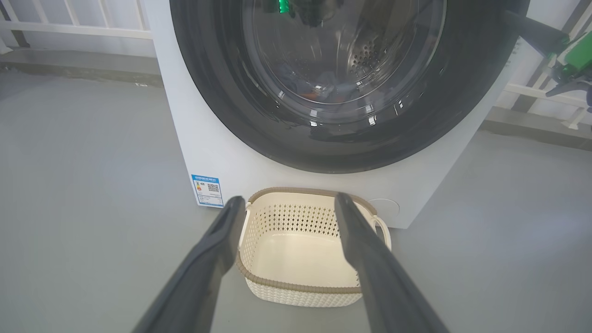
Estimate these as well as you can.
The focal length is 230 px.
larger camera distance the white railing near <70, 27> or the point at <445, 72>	The white railing near <70, 27>
